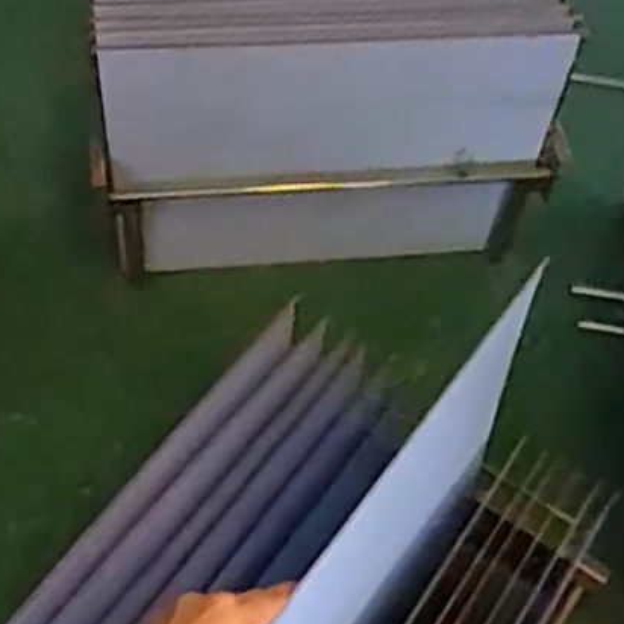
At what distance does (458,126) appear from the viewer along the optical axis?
54.09 inches

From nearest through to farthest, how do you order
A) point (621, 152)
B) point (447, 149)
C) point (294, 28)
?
1. point (294, 28)
2. point (447, 149)
3. point (621, 152)

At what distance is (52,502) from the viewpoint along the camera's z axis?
1615 mm

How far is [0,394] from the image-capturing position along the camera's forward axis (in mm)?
1570

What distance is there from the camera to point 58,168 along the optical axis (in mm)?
1397

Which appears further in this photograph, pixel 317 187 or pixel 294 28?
pixel 317 187

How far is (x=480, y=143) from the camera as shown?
139.7 cm

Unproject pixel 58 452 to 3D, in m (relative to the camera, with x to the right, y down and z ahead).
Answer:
(-0.400, 0.221, 1.595)

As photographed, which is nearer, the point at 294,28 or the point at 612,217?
the point at 294,28

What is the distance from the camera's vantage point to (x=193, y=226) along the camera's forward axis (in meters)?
1.449

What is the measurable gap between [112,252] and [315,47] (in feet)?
1.412

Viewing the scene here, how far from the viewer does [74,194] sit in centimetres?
141.2

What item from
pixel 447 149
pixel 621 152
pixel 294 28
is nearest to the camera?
pixel 294 28

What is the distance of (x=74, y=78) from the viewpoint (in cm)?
129.2

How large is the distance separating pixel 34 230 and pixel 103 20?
0.364 metres

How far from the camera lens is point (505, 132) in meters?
1.385

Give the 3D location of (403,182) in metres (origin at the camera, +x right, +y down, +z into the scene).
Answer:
(0.128, -0.181, 1.439)

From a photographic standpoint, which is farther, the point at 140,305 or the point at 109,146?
the point at 140,305

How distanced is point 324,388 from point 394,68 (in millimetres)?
522

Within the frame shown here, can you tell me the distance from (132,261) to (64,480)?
38.9 cm

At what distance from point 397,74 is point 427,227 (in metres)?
0.268

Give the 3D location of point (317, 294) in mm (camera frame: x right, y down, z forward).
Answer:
(8, -26, 1532)

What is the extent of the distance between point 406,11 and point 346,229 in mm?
333
